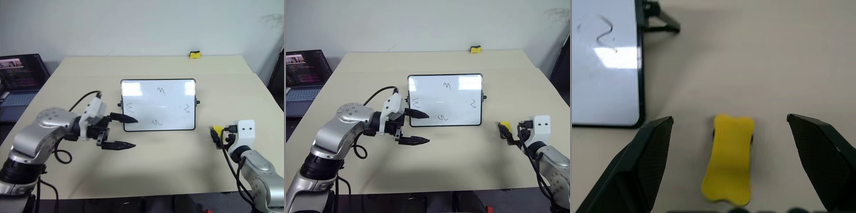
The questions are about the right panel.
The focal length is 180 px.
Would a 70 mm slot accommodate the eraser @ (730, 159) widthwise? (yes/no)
Yes.

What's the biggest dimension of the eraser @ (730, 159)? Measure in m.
0.072 m.

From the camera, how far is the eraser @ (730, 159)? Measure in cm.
15.3 cm.

